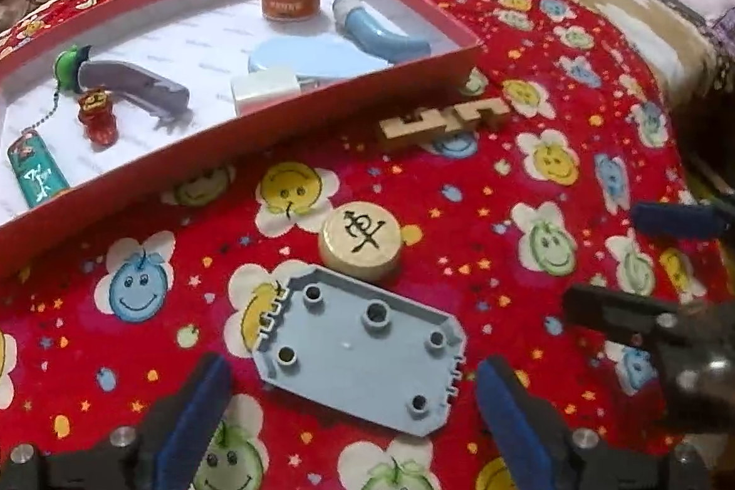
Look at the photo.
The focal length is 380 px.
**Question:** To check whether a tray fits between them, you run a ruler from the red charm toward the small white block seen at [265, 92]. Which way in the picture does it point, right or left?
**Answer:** right

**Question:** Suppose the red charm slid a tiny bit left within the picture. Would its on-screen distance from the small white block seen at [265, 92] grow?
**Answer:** yes

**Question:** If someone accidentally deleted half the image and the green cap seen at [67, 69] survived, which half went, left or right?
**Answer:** right

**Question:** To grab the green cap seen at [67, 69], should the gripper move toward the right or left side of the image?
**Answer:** left

